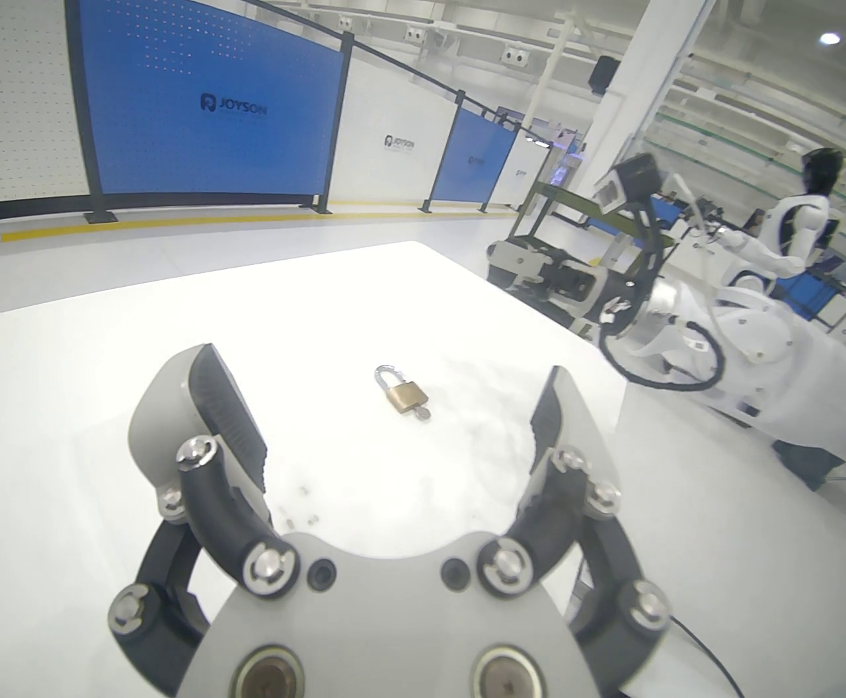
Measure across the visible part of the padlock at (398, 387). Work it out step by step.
Physical span ~ 9.2 cm
Edges: (379, 366), (426, 419)
Span in the image = sqrt((426 - 379)**2 + (419 - 366)**2) = 71 px
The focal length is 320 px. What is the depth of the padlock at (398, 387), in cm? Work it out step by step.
Distance = focal length * physical span / span in the image = 320 * 9.2 / 71 = 41.5 cm
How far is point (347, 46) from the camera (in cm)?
190.3
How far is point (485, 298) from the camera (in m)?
0.691
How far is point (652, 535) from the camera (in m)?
1.136
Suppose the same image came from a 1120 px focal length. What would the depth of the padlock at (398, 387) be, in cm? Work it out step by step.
Distance = focal length * physical span / span in the image = 1120 * 9.2 / 71 = 145.1 cm
